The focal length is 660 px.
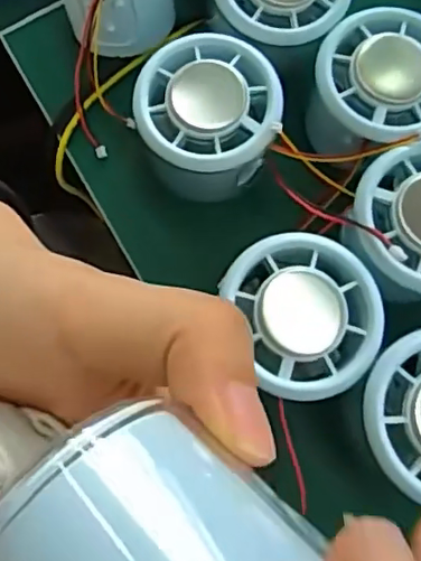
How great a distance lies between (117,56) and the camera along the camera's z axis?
0.979ft

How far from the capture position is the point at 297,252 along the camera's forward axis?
0.24m

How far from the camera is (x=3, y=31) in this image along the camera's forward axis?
1.019 feet

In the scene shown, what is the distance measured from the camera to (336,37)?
0.841 feet

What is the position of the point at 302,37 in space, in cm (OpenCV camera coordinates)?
(3.7, -9.8, 25.4)

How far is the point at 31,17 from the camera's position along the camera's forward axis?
0.31 m

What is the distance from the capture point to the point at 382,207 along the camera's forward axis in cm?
25.1

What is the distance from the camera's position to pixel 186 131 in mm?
247

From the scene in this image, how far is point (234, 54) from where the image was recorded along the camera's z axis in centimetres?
25.0

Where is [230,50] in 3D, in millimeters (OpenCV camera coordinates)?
(8, -92, 250)

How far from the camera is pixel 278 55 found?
258 millimetres
